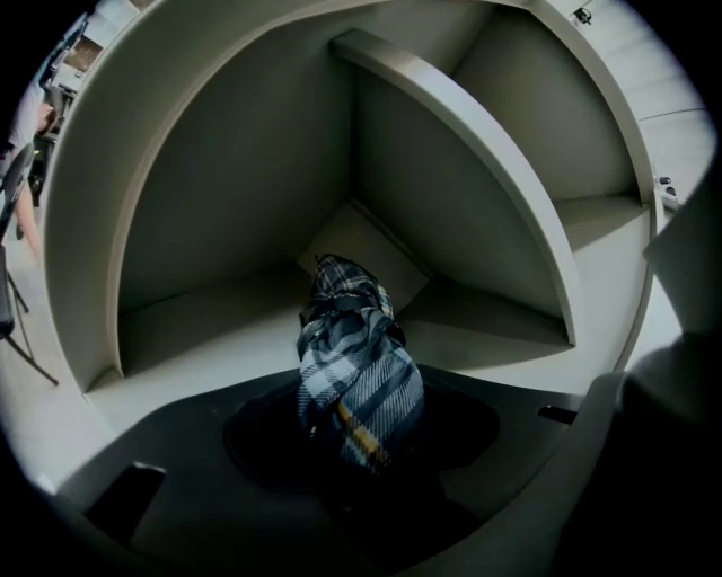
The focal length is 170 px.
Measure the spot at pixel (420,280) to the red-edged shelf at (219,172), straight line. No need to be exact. I can't tell, because I don't see any red-edged shelf.
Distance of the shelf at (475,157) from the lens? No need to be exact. Roughly 6 cm from the viewpoint.
